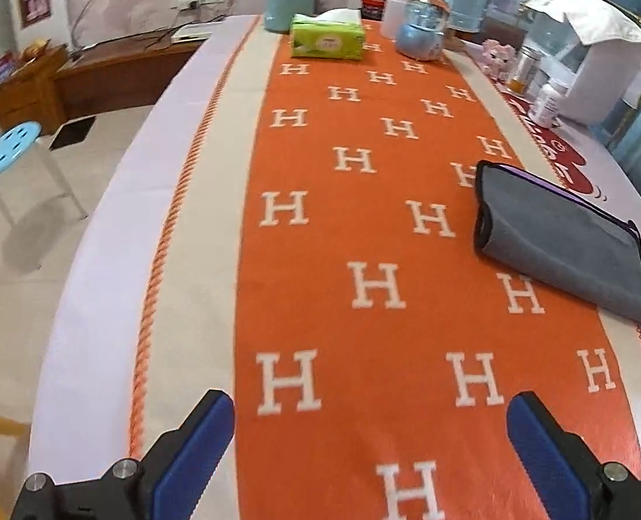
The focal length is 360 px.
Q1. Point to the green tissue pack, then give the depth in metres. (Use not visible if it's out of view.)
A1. x=327, y=38, 0.57 m

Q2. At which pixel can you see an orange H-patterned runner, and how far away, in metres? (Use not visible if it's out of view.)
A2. x=369, y=252, 0.33 m

